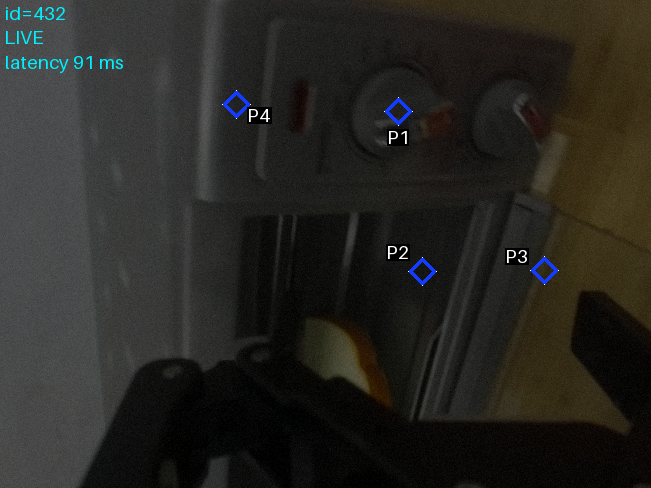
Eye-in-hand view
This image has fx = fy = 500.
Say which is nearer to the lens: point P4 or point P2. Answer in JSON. {"value": "point P4"}
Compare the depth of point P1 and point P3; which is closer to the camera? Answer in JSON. {"value": "point P1"}
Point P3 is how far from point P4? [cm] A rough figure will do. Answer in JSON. {"value_cm": 26}
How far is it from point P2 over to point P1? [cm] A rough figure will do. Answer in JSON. {"value_cm": 18}
